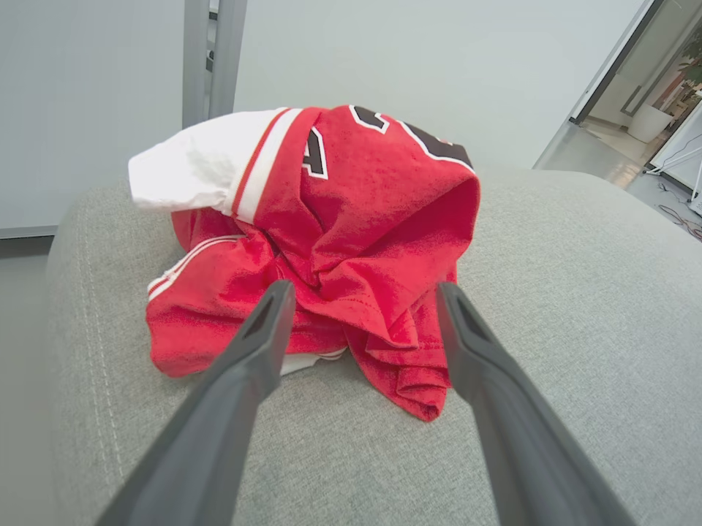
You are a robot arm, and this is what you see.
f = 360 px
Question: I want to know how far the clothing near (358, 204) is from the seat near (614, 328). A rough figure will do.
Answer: 32 centimeters

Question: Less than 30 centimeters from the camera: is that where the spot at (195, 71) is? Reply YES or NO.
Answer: NO

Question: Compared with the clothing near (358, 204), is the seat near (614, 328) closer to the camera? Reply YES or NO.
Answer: NO

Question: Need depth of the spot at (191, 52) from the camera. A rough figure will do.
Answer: 51 centimeters

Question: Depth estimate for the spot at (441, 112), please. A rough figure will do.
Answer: 79 centimeters

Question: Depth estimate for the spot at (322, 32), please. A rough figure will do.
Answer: 56 centimeters

